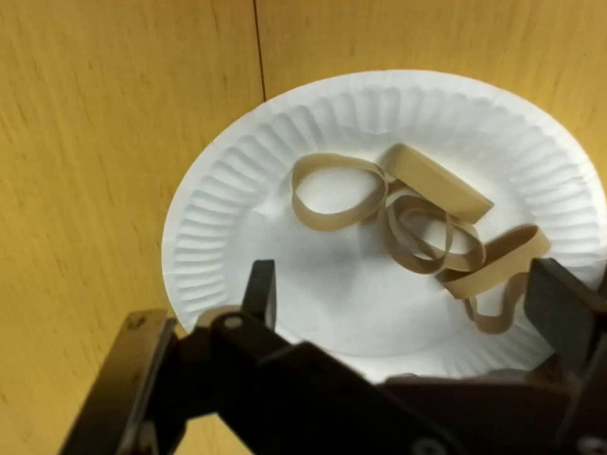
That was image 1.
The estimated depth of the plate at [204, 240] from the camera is 24.3 cm.
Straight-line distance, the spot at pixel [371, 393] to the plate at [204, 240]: 17.4 cm.
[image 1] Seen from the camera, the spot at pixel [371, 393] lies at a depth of 8.3 cm.
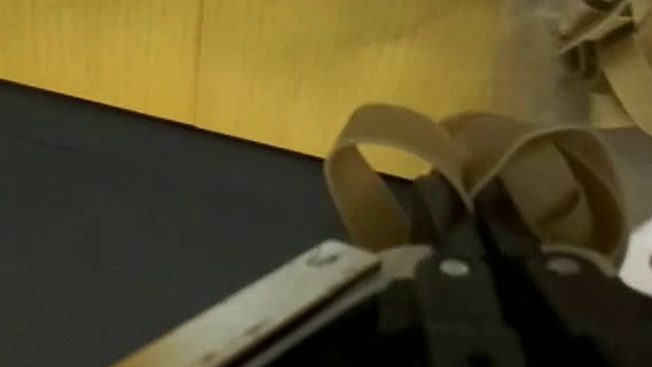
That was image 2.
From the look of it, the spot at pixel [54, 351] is 51.0 cm from the camera.
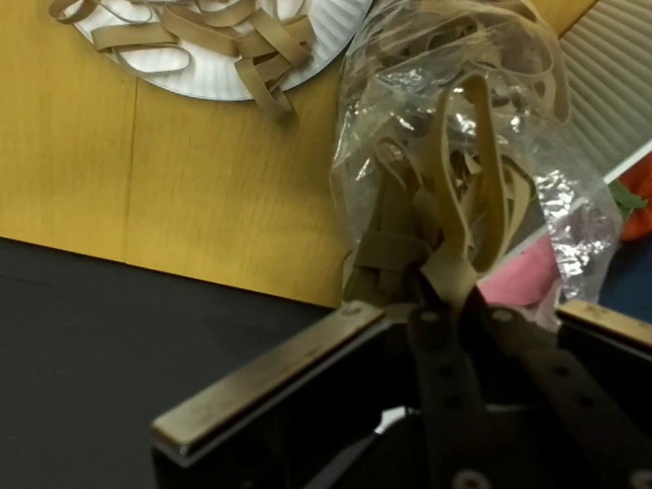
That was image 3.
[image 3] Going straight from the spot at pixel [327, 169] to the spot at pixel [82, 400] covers 29.3 cm.
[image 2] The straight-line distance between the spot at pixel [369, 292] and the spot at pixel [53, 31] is 46.2 cm.
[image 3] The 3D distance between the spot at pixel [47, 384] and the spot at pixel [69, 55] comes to 27.7 cm.
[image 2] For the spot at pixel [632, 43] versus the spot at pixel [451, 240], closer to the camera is the spot at pixel [451, 240].
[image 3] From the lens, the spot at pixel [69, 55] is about 37.5 cm away.
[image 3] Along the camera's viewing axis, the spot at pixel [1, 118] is 40.9 cm out.
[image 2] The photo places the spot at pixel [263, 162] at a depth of 57.5 cm.
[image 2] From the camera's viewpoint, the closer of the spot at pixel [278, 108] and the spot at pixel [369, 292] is the spot at pixel [369, 292].
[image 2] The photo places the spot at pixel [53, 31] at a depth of 53.1 cm.
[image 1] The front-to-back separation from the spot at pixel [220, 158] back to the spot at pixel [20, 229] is 4.0 cm.
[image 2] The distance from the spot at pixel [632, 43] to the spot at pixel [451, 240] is 15.6 cm.
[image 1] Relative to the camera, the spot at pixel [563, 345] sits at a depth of 13.5 cm.
